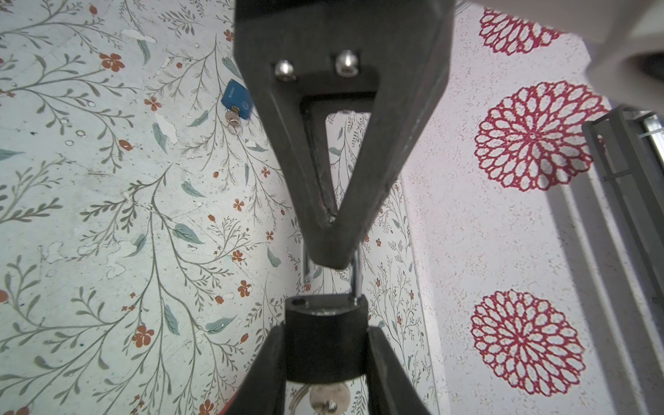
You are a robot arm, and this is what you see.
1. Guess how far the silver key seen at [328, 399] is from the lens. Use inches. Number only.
3.8
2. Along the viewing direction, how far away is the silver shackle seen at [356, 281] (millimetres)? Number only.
92
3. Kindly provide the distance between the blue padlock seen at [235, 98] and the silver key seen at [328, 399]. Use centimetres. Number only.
31.9
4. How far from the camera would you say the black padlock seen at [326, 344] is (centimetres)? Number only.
8.7
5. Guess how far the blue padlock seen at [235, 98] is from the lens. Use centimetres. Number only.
30.8
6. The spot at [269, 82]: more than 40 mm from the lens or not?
yes
